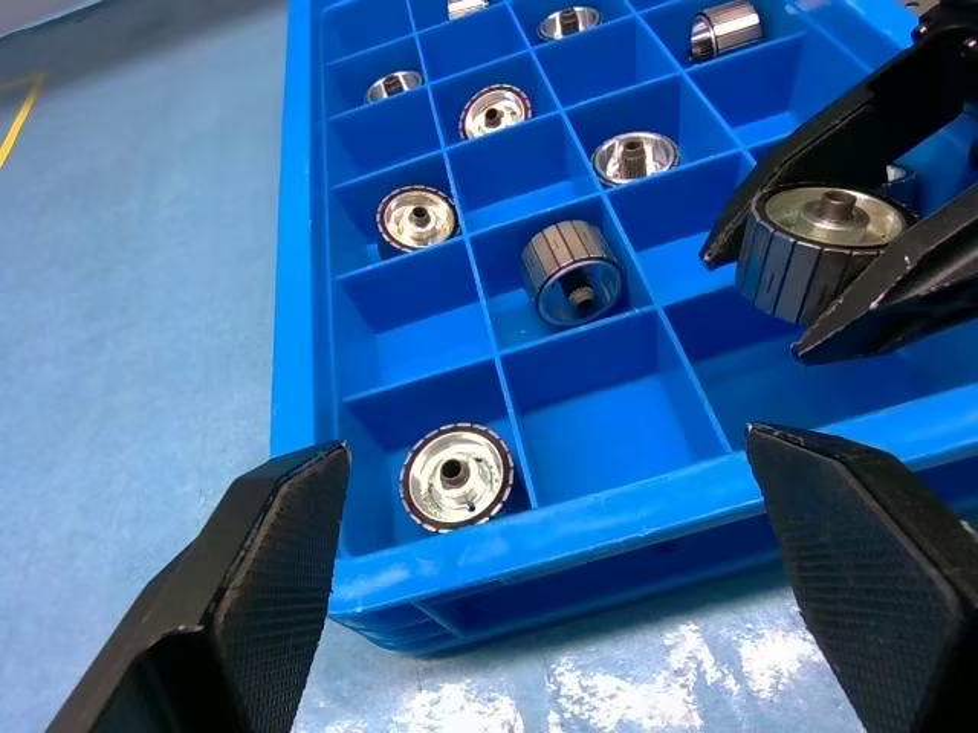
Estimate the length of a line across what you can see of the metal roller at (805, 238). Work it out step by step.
True size ≈ 4.1 cm
Edge pixels: (746, 296), (856, 189)
Apparent size = √((856 - 746)² + (296 - 189)²) = 153 px
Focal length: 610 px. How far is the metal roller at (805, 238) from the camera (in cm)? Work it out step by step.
Depth = focal length · true size / apparent size = 610 · 4.1 / 153 = 16.3 cm
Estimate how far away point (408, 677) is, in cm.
19.5
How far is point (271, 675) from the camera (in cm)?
7.1
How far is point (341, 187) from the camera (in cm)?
26.9
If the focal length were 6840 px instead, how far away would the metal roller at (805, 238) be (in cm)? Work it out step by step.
Depth = focal length · true size / apparent size = 6840 · 4.1 / 153 = 183.3 cm
